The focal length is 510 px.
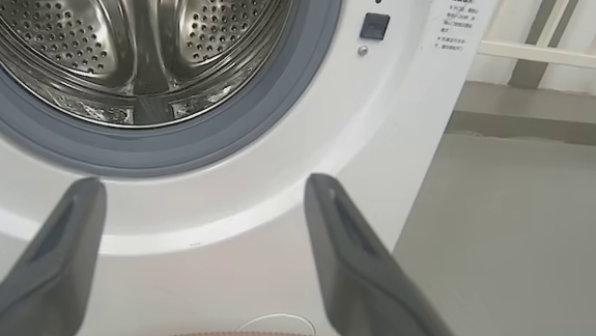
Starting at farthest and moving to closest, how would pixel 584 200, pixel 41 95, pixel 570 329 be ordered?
pixel 584 200 → pixel 570 329 → pixel 41 95

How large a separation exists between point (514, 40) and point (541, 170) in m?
0.419

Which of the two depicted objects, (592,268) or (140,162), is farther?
(592,268)

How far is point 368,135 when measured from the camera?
1.565ft

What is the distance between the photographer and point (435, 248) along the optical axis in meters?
1.003

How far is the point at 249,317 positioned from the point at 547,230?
2.615 ft

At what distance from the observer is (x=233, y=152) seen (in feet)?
1.534

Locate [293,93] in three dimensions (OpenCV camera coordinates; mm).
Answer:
(-4, -65, 447)

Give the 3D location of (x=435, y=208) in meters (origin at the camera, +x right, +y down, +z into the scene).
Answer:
(0.276, 0.081, 1.121)

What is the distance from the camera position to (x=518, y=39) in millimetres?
1570

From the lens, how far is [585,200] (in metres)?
1.287

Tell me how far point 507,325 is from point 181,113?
0.656 meters

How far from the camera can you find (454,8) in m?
0.425

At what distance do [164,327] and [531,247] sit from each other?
31.14 inches

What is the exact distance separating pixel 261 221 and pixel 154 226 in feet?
0.342

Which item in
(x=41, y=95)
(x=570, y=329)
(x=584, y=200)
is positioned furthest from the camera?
(x=584, y=200)

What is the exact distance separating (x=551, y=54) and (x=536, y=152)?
0.284 meters

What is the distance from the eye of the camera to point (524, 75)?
5.463ft

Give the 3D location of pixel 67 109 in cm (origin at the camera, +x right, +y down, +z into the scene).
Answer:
(-20.8, -5.1, 42.8)

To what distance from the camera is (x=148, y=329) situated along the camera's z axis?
1.774 ft

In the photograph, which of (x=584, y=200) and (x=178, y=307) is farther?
(x=584, y=200)

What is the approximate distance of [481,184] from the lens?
125.1 cm

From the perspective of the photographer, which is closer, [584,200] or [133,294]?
[133,294]
